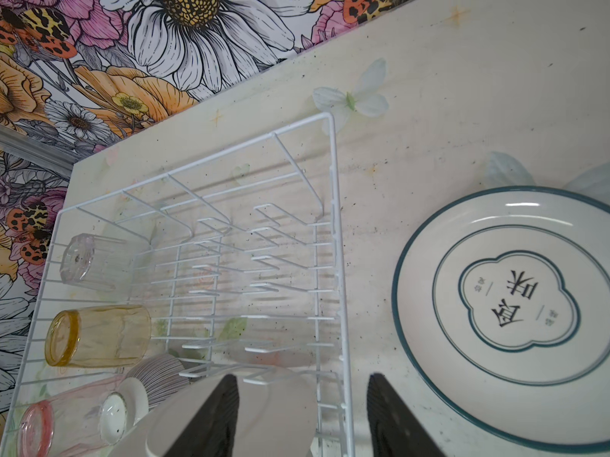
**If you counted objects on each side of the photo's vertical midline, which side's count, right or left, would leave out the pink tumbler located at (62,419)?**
right

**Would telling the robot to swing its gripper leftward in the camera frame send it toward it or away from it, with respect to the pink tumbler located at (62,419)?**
toward it

